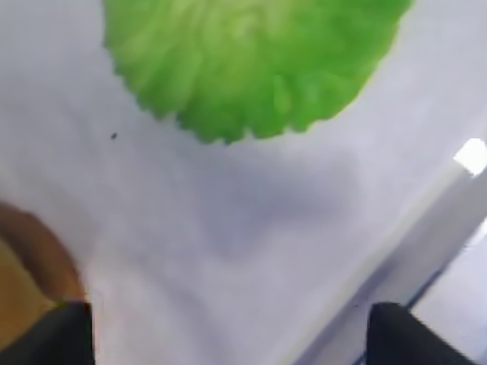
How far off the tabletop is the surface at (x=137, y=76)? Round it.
Approx. 0 in

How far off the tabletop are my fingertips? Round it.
Approx. 5 in

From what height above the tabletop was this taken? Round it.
Approx. 9 in

